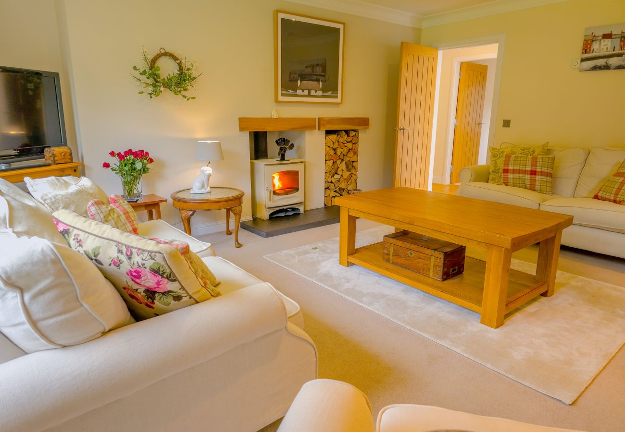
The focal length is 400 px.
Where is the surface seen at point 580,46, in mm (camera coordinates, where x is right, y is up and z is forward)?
(2809, 1781, 4180)

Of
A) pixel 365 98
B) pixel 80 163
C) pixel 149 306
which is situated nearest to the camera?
pixel 149 306

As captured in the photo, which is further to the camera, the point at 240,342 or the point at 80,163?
the point at 80,163

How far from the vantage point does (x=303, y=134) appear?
4699 mm

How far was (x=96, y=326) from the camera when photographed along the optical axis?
108cm

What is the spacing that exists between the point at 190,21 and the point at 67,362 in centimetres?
345

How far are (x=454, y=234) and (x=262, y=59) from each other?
2.88 m

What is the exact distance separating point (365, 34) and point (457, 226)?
3576 millimetres

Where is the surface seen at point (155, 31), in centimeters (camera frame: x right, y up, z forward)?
(-137, 161, 348)

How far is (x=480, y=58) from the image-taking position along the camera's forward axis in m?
6.30

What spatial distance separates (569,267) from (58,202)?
365 cm

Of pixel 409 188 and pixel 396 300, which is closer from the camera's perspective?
pixel 396 300

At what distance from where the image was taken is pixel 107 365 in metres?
1.03

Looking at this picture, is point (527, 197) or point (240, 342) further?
point (527, 197)

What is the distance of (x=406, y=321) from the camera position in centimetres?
235

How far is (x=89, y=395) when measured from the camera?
99cm

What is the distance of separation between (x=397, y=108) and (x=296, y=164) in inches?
66.1

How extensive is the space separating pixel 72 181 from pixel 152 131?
1202mm

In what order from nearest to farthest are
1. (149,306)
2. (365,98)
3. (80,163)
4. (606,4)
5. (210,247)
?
1. (149,306)
2. (210,247)
3. (80,163)
4. (606,4)
5. (365,98)

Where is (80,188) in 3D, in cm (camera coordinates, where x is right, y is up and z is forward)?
(-136, 16, 234)

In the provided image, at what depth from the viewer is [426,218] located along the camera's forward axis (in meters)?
2.52

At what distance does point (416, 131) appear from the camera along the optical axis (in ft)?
18.3

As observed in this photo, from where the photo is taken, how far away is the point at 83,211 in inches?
87.0
